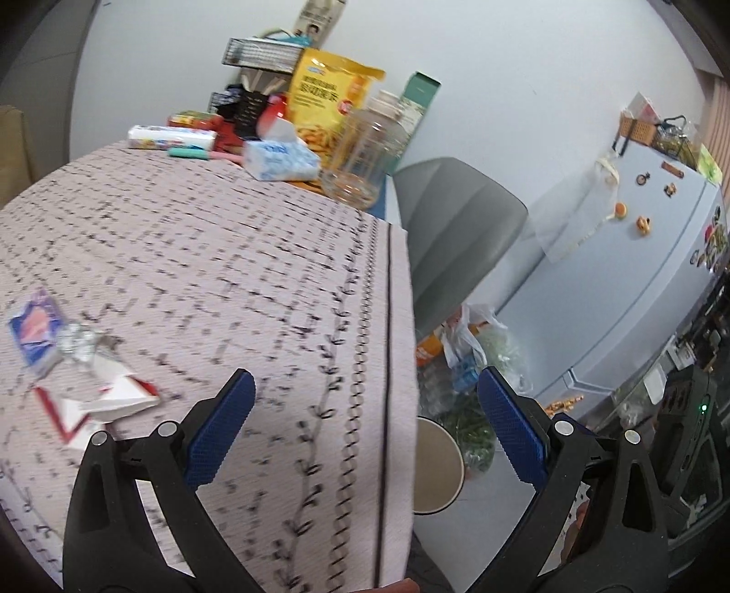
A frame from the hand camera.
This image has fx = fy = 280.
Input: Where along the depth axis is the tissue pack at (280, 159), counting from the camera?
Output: 444 mm
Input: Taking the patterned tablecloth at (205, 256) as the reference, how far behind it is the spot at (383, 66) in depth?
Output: 418 mm
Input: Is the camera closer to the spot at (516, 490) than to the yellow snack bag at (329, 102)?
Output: No
